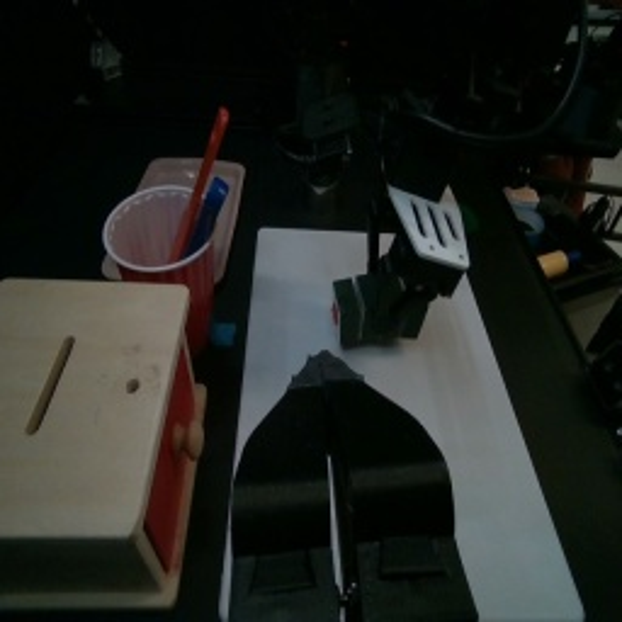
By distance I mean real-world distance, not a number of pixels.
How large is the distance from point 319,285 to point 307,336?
0.195ft

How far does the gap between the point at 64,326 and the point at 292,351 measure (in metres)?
0.193

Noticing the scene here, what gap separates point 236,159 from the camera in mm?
560

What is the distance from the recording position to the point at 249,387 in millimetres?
346

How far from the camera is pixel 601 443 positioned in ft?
1.100

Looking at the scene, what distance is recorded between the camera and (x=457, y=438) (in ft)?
1.081

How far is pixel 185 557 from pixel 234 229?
0.959 ft

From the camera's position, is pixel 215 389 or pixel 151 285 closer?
pixel 151 285

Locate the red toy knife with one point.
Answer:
[210, 151]

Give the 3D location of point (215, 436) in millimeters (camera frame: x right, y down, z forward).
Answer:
(-82, 76, 319)

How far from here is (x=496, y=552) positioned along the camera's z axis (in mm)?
280

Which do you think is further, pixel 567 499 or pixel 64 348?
pixel 567 499

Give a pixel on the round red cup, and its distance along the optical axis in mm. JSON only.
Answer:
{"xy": [156, 236], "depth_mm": 361}

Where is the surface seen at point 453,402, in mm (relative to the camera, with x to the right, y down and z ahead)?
(133, 59, 350)

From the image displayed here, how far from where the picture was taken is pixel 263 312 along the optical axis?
397mm

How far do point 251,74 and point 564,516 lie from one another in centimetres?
72.2

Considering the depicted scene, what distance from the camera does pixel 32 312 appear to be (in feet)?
0.828

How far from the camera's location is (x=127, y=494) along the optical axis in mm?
193

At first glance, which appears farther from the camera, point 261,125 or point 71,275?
point 261,125
